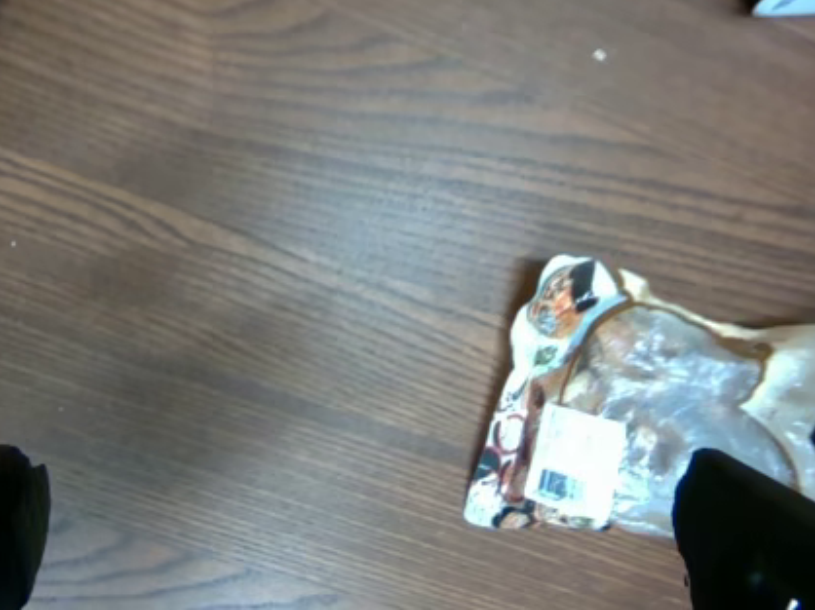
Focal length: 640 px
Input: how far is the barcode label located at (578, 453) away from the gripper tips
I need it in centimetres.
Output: 25.9 centimetres.
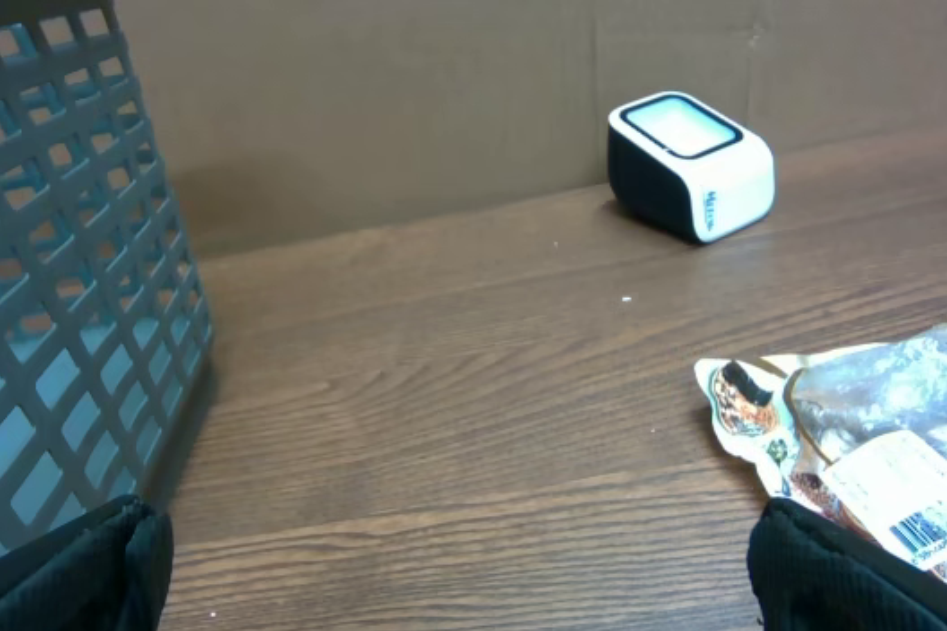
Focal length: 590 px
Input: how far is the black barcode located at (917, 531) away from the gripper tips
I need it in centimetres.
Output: 21.8 centimetres.
